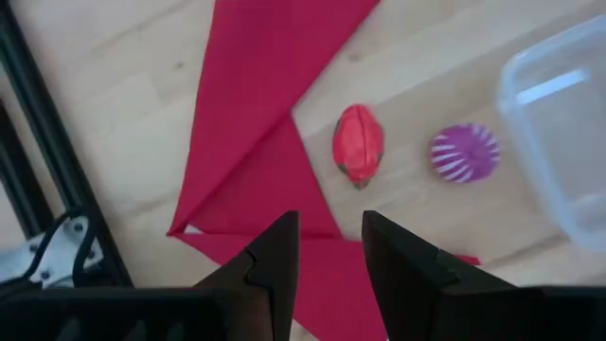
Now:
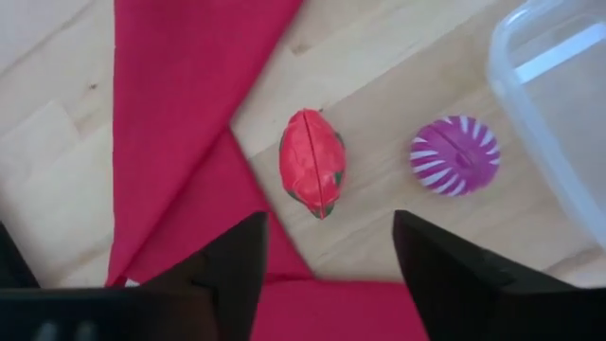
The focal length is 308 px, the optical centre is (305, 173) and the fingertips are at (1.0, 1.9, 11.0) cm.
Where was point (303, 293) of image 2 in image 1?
[334, 249]
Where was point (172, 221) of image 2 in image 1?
[234, 182]
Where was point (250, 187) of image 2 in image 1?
[303, 160]
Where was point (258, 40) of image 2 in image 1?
[325, 47]
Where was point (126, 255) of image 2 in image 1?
[193, 205]
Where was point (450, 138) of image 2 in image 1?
[464, 137]
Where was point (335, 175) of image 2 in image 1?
[377, 155]
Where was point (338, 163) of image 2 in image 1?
[380, 146]
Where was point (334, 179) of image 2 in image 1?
[376, 158]
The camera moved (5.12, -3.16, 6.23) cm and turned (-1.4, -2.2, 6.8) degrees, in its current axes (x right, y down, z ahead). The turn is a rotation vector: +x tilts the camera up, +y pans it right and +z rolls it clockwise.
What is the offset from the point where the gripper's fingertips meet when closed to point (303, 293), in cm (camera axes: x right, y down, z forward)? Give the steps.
Same point in image 1: (334, 249)
Lens distortion: small
Corrected for the turn = (334, 249) rotated by (1.4, 2.2, -6.8) degrees = (354, 237)
Parallax in y = 237 - 293 = -56 px
Pixels from centre = 237 - 173 = 64 px
Depth = (focal length · move down - pixels from centre · move ahead) / parallax = (308 · (-3.16) - 64 · 6.23) / (-56) = (-973.28 - 398.72) / (-56) = -1372 / (-56) = 24.5 cm
Right of the camera = (x - centre x) · depth / focal length = (303 - 305) · 24.5 / 308 = -0.2 cm
Down from the camera = (y - centre y) · depth / focal length = (293 - 173) · 24.5 / 308 = 9.5 cm
From the fingertips = (right, down, depth) - fingertips = (-0.2, 9.5, 24.5) - (1.0, 1.9, 11.0) = (-1.2, 7.6, 13.5) cm
Is that point where the fingertips would close? no
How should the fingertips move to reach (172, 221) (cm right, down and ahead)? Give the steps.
Same point in image 1: (234, 182)
Lens distortion: small
Corrected for the turn = (234, 182) rotated by (1.4, 2.2, -6.8) degrees = (247, 182)
Parallax in x = 247 - 172 = 75 px
Pixels from centre = 247 - 305 = -58 px
Depth = (focal length · move right - pixels from centre · move ahead) / parallax = (308 · 5.12 - (-58) · 6.23) / 75 = (1576.96 - (-361.34)) / 75 = 1938.3 / 75 = 25.8 cm
Right of the camera = (x - centre x) · depth / focal length = (172 - 305) · 25.8 / 308 = -11.1 cm
Down from the camera = (y - centre y) · depth / focal length = (221 - 173) · 25.8 / 308 = 4.0 cm
From the fingertips = (right, down, depth) - fingertips = (-11.1, 4.0, 25.8) - (1.0, 1.9, 11.0) = (-12.1, 2.1, 14.8) cm
Is that point where the fingertips would close? no
